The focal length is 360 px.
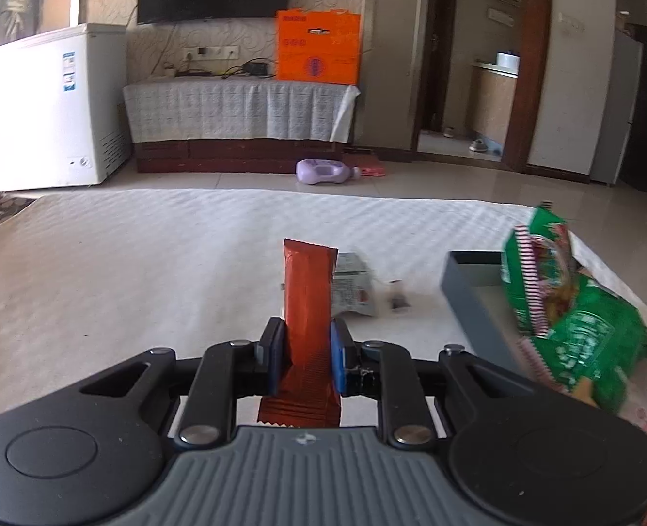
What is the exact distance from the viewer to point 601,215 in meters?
2.254

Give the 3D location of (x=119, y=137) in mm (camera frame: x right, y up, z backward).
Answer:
(-1286, 780, -1918)

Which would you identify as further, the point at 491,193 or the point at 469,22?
the point at 469,22

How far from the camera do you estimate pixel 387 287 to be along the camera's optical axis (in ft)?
1.252

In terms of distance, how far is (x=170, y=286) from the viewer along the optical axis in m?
0.348

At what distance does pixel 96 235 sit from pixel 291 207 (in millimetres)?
283

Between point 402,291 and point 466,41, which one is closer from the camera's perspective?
point 402,291

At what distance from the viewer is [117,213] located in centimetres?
47.4

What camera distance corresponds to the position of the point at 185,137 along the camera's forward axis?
1923mm

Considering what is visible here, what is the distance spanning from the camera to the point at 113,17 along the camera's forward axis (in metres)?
1.734

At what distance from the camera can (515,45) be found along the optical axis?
3242mm

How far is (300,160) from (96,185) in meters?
1.240

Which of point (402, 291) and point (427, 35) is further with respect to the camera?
point (427, 35)

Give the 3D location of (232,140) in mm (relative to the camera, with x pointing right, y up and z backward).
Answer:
(-526, 705, -1964)

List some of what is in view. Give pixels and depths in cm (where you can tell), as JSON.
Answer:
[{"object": "tray", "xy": [468, 296], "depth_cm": 31.6}, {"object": "orange-red snack bar", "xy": [310, 287]}]

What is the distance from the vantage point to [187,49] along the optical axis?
1986mm

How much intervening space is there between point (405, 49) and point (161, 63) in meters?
1.682

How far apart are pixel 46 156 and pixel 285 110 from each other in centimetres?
145.7
